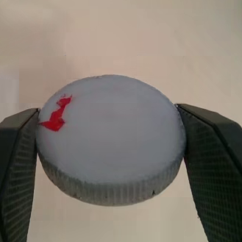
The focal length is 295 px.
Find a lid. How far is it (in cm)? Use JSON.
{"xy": [109, 140], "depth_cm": 8.7}
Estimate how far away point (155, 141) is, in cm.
8.6
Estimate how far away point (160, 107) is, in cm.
9.6
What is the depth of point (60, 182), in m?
0.085
